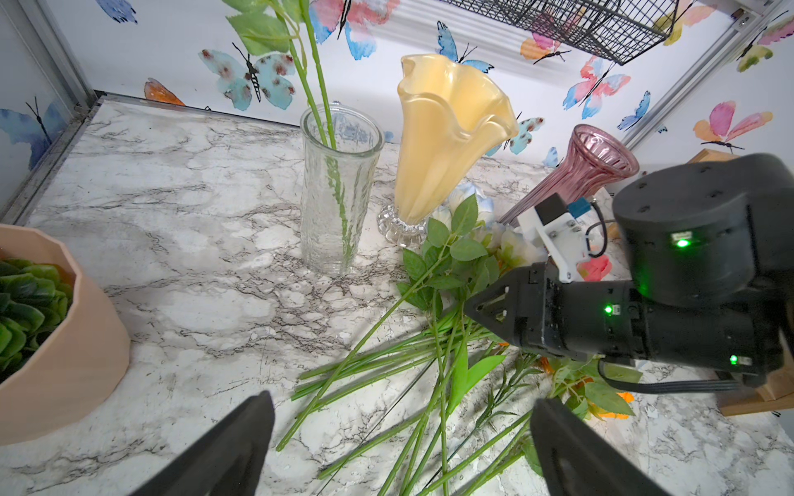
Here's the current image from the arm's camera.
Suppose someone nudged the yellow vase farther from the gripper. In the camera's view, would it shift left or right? Right.
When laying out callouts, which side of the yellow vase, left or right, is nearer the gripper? Left.
